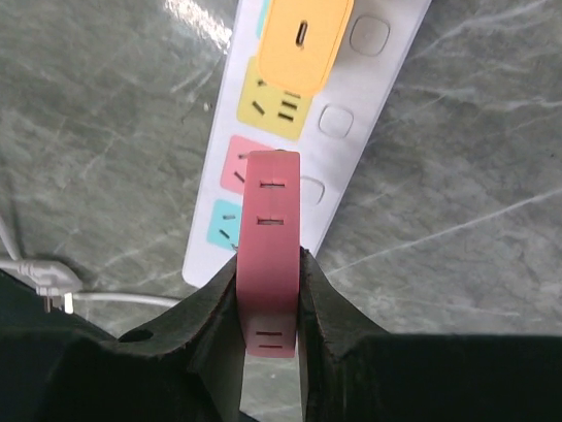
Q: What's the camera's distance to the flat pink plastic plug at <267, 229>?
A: 11.0 centimetres from the camera.
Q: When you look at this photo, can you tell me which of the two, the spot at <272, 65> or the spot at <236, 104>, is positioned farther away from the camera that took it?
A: The spot at <236, 104> is the more distant one.
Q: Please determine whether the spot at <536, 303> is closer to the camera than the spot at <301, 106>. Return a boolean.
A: false
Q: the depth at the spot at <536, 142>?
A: Roughly 21.1 centimetres.
